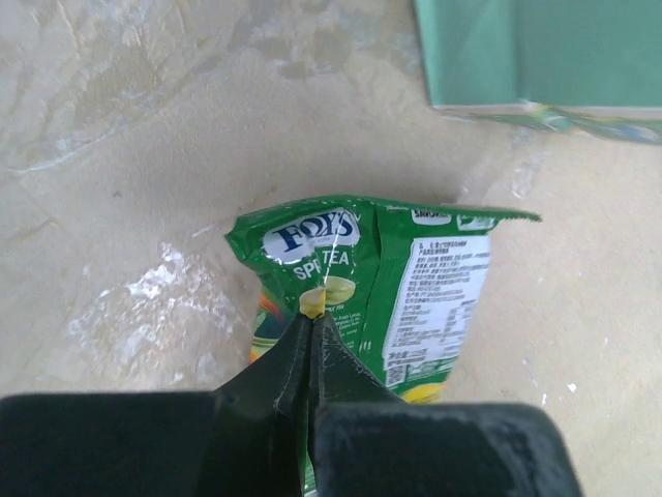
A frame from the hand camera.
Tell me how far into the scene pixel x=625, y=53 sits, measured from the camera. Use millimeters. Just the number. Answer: 118
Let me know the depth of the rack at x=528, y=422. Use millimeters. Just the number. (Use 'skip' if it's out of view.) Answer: skip
